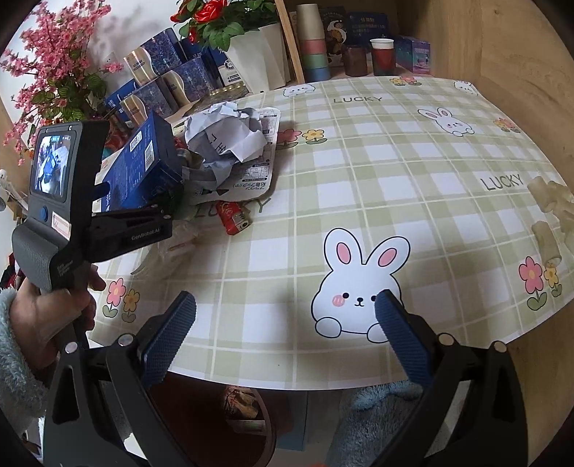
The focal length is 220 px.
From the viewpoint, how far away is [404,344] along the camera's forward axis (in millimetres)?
74

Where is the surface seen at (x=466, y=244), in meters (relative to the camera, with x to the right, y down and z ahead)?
(0.162, 0.011, 0.154)

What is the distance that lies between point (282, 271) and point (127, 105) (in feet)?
3.08

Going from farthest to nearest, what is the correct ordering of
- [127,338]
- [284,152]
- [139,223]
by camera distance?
[284,152], [139,223], [127,338]

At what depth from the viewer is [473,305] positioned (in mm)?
125

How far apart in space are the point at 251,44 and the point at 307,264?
1.740 feet

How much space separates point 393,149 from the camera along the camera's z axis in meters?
0.24

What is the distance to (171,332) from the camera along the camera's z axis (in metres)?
0.08

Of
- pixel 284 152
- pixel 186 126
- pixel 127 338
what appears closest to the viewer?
pixel 127 338

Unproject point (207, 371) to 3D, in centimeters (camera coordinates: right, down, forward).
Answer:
(-6.4, 11.1, 14.8)

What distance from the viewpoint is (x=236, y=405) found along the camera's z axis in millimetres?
412

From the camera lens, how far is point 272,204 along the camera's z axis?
233 millimetres

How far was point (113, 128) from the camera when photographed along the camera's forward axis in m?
0.63

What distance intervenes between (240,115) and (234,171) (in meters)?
0.07

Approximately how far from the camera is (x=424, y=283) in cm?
14.9

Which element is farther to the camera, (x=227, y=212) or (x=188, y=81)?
(x=188, y=81)

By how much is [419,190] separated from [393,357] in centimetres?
16.2

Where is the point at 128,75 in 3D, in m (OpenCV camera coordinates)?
(-0.744, -0.739, 0.652)

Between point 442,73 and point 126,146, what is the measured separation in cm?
76.3

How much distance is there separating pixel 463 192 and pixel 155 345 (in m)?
0.28

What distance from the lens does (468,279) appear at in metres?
0.14

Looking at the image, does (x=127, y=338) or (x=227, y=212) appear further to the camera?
(x=227, y=212)

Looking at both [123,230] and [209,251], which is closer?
[123,230]
